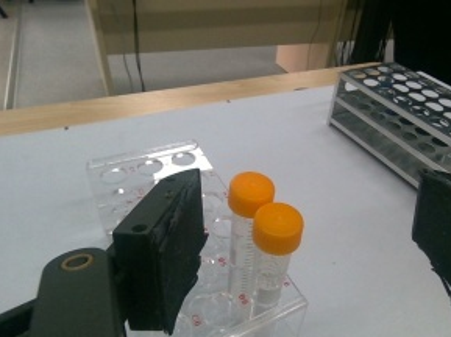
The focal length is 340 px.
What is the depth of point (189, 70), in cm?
213.6
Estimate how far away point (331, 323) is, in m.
0.24
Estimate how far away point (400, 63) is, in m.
1.47
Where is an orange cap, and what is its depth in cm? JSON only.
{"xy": [278, 217], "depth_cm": 13.9}
